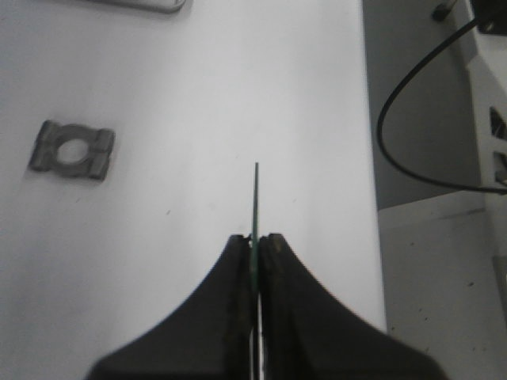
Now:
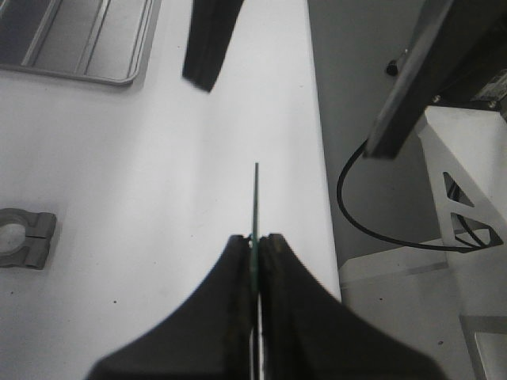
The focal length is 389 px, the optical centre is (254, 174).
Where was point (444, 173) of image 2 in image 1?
[491, 108]
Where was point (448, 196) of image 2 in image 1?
[493, 133]
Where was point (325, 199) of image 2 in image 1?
[367, 130]
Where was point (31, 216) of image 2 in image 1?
[93, 133]
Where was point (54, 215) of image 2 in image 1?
[113, 132]
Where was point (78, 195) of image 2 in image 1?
[133, 116]
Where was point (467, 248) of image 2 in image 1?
[505, 190]
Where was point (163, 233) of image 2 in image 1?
[211, 153]
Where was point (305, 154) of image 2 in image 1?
[349, 85]
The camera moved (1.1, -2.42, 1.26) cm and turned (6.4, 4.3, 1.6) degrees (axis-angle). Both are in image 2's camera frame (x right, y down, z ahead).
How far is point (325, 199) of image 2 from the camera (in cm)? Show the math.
Same point in image 1: (367, 130)
Lens distortion: small
Without the rotation = (367, 130) rotated by (-6.4, -4.3, -1.6) degrees = (335, 171)
Disparity in y = 171 - 199 = -28 px
Pixels from centre = 171 - 174 = -3 px
Depth = (focal length · move down - pixels from centre · move ahead) / disparity = (389 · (-2.42) - (-3) · 1.26) / (-28) = (-941.38 - (-3.78)) / (-28) = -937.6 / (-28) = 33.5 cm
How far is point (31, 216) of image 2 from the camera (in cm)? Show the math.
Same point in image 1: (93, 133)
Lens distortion: small
Without the rotation = (93, 133) rotated by (-6.4, -4.3, -1.6) degrees = (58, 181)
Disparity in y = 181 - 216 = -35 px
Pixels from centre = 181 - 174 = 7 px
Depth = (focal length · move down - pixels from centre · move ahead) / disparity = (389 · (-2.42) - 7 · 1.26) / (-35) = (-941.38 - 8.82) / (-35) = -950.2 / (-35) = 27.1 cm
